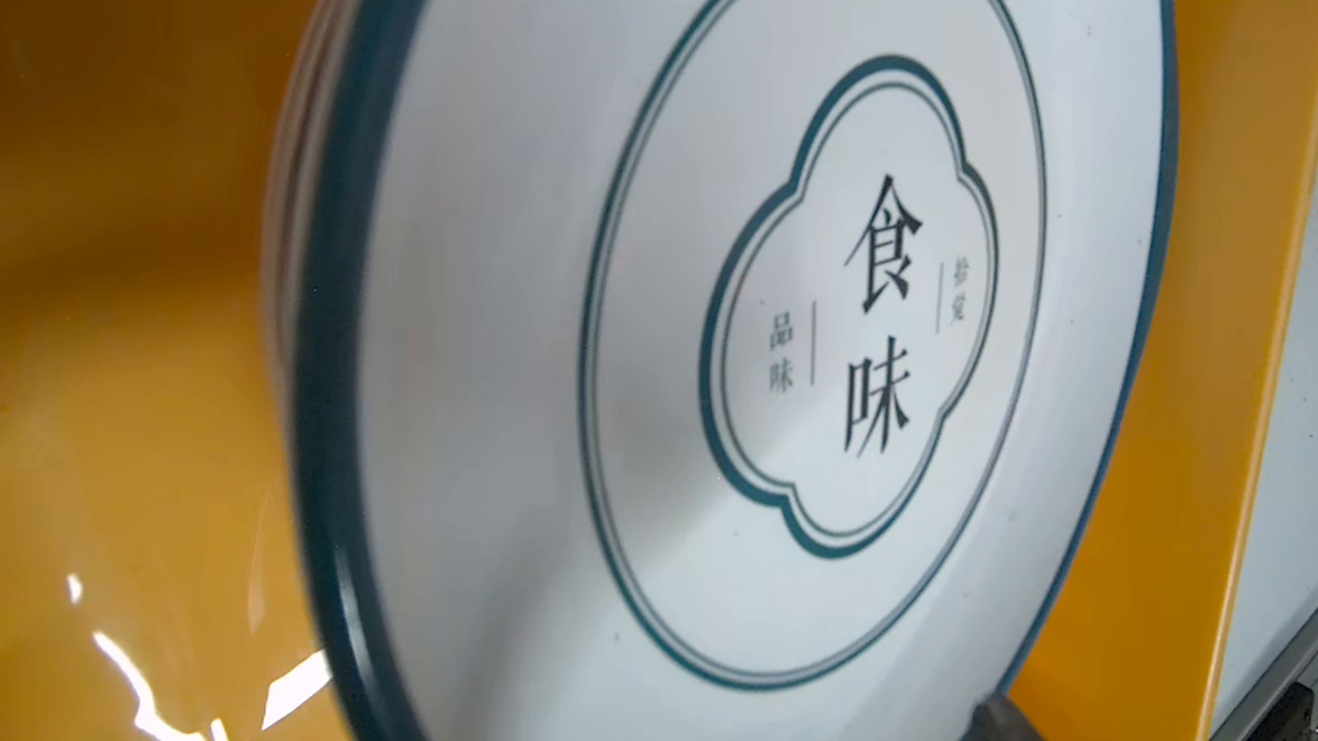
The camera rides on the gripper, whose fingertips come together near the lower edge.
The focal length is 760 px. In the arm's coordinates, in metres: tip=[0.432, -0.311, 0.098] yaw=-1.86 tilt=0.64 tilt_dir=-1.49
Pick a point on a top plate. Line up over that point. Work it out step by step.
Top plate: at (761, 283)
Going straight down, the gripper lands at: (679, 671)
Gap right in the picture ~ 0.021 m
Gap up in the picture ~ 0.047 m
Picture right, in the arm's axes = (cos(yaw), sin(yaw)) = (cos(-1.86), sin(-1.86)) = (-0.285, -0.958)
Picture up, in the arm's axes = (-sin(yaw), cos(yaw)) = (0.958, -0.285)
Move = gap right * picture right + gap up * picture up = 0.021 * (-0.285, -0.958) + 0.047 * (0.958, -0.285) = (0.039, -0.034) m
Goal = tip + move = (0.432, -0.311) + (0.039, -0.034) = (0.471, -0.345) m
Distance to move = sqrt(0.039**2 + (-0.034)**2) = 0.052 m
Already lined up (within 0.02 m)? 0.052 >= 0.02, so no
